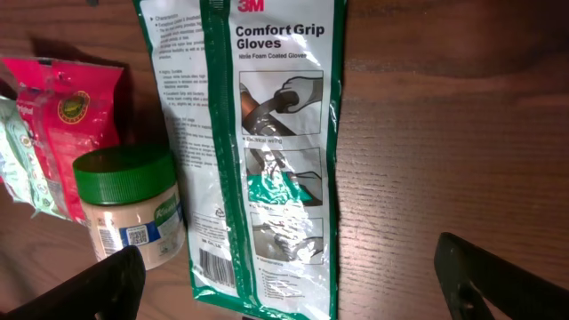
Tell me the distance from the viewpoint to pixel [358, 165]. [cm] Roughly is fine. About 19 cm.
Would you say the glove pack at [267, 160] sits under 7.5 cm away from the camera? No
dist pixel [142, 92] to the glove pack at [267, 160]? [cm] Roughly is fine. It comes to 12 cm.
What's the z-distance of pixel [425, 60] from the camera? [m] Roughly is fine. Approximately 0.15 m.
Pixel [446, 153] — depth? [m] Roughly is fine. That's 0.16 m.
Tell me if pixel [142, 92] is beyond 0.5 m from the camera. No
